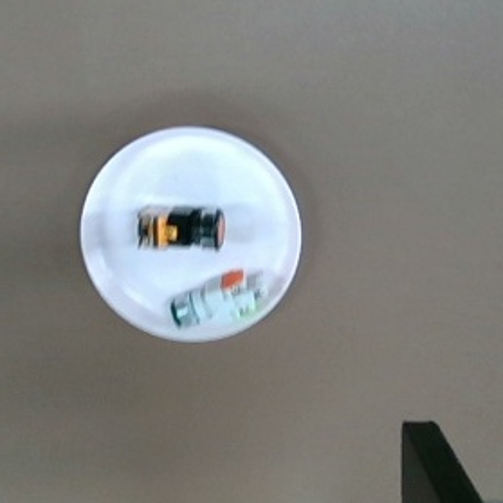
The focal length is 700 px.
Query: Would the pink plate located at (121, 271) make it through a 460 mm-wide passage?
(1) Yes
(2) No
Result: 1
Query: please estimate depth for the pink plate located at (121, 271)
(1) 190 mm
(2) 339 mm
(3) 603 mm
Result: 3
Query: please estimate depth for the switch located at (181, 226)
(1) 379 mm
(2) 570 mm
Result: 2
